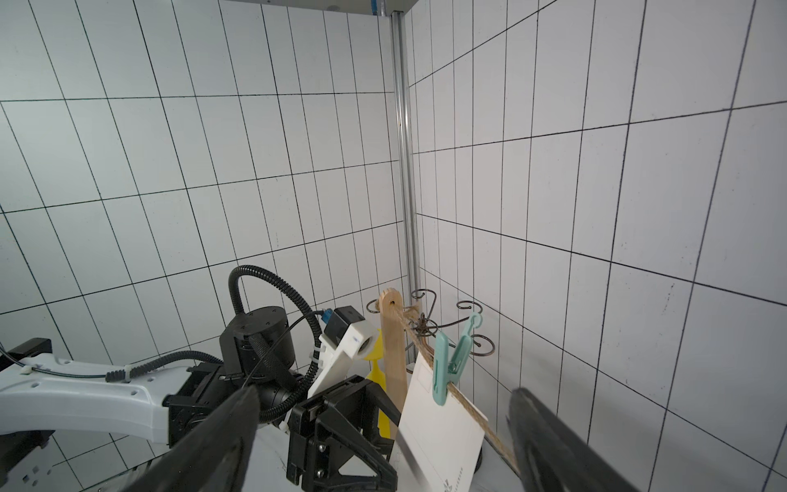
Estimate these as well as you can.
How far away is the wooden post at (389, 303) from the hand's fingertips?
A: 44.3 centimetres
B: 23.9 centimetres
B
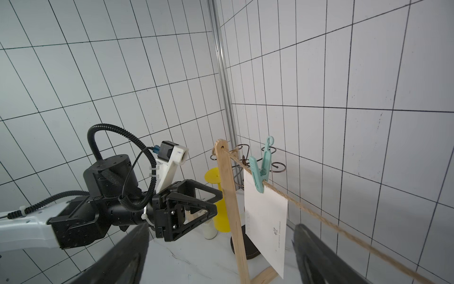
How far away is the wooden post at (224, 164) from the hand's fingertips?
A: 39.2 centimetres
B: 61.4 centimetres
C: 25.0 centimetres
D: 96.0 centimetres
C
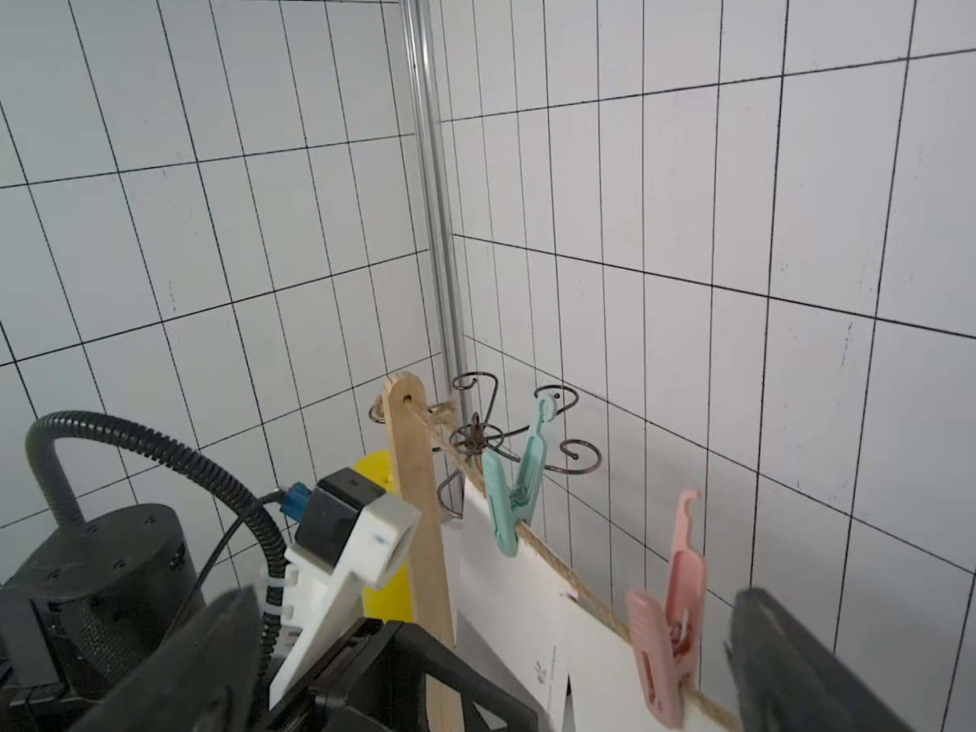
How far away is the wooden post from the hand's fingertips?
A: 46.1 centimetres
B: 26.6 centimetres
B
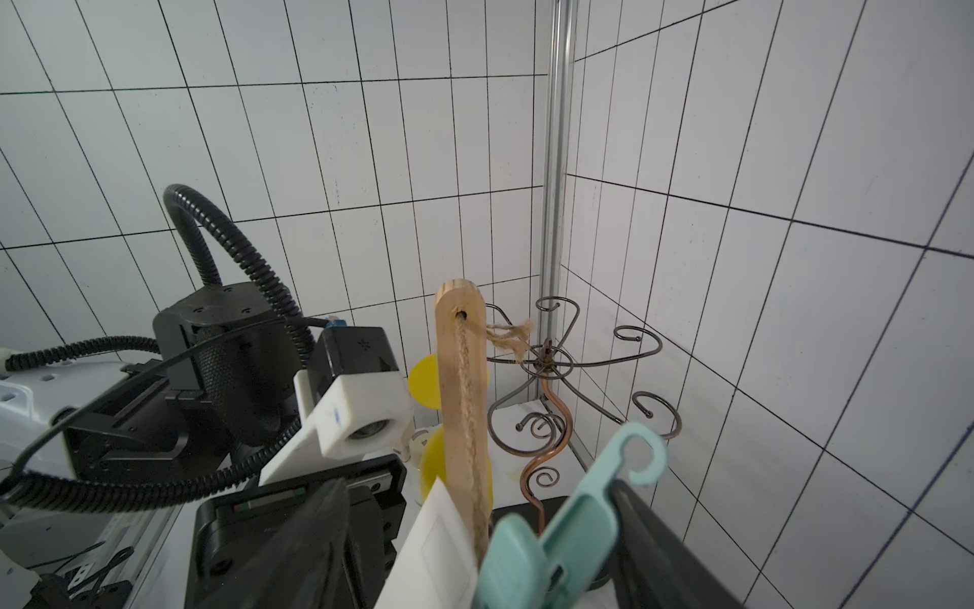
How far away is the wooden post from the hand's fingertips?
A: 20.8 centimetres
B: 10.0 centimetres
B
